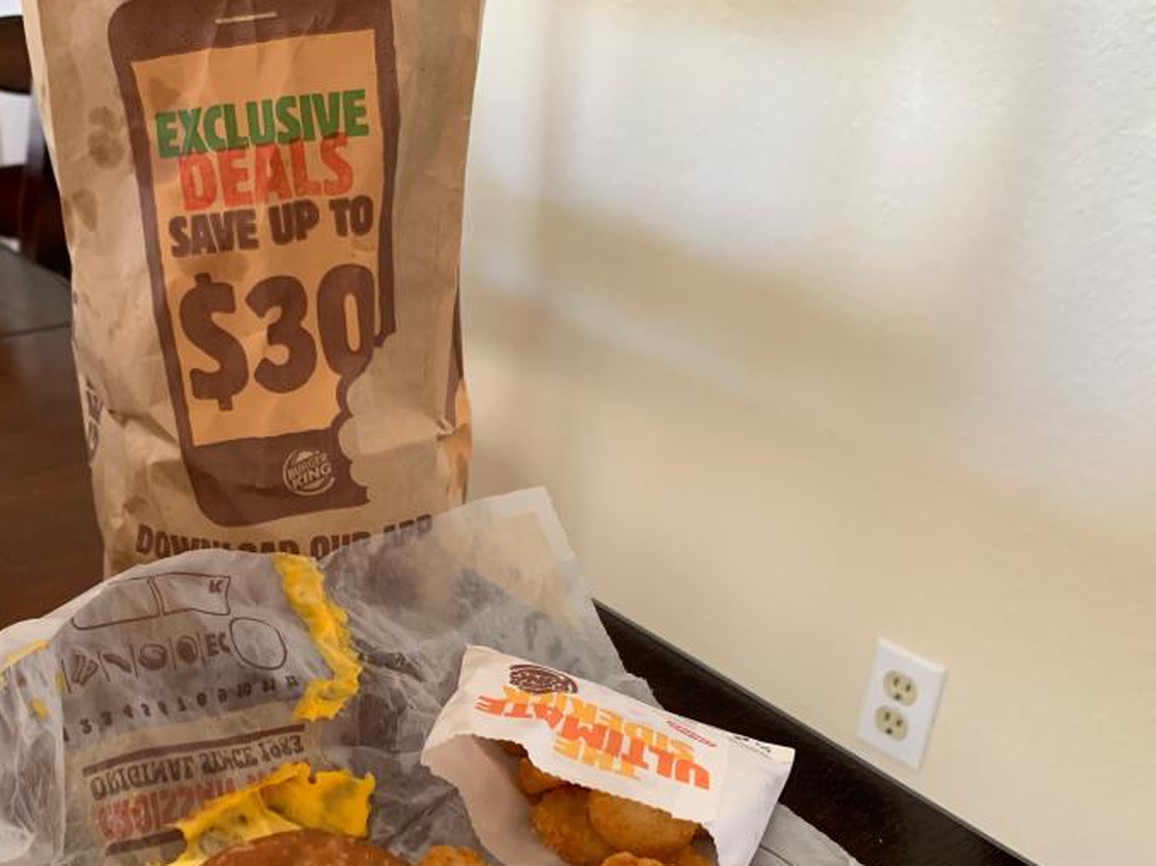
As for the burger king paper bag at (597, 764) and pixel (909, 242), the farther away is pixel (909, 242).
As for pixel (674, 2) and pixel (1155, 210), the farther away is pixel (674, 2).
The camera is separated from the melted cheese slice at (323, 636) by 56.7 centimeters.
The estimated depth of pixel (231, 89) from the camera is 55.3 centimeters.
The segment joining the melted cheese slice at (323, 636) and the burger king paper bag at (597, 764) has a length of 9.4 centimeters.
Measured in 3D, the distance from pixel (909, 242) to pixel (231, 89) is 24.5 centimeters.
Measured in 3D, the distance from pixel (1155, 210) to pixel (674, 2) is 20.9 centimeters.
